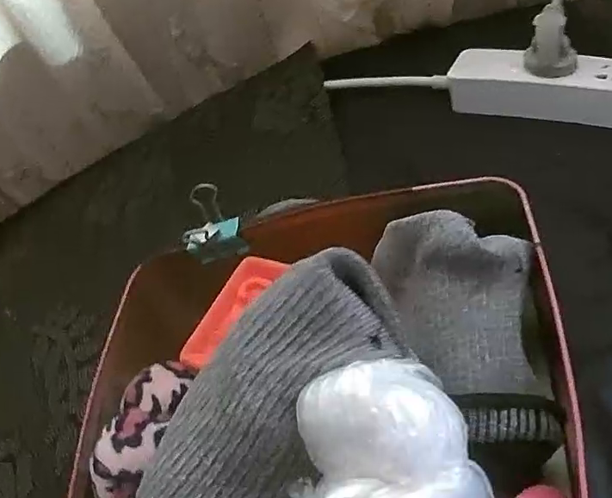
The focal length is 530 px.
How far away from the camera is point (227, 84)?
0.47 meters

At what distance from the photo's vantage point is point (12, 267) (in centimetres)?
44.4

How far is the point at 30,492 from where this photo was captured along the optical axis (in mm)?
259

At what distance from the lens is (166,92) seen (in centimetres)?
46.4

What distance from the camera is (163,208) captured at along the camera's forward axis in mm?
378

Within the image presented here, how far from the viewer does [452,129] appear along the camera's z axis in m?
0.32

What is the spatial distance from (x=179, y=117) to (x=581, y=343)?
0.39 metres

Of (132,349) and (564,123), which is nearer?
(132,349)

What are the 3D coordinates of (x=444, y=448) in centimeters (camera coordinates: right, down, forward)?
(2.7, 3.9, 9.5)

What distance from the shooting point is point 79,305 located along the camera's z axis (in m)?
0.35

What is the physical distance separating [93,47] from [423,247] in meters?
0.35

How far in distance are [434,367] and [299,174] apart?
0.675ft

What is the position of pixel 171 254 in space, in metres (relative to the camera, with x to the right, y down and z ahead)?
(-0.062, 0.001, 0.238)

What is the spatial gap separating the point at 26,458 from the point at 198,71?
0.34 meters

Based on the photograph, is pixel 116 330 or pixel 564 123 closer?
pixel 116 330

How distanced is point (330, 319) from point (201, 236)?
11.2cm

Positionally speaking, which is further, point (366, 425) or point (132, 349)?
point (132, 349)

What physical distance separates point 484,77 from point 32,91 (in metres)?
0.39

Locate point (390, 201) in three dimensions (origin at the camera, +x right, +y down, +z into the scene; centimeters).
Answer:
(3.3, -2.0, 21.1)

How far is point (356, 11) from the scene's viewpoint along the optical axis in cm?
40.1

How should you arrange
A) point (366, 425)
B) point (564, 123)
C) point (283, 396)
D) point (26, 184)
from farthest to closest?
point (26, 184), point (564, 123), point (283, 396), point (366, 425)

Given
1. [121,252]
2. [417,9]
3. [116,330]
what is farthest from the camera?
[417,9]

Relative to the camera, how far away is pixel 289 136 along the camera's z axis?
36.7cm
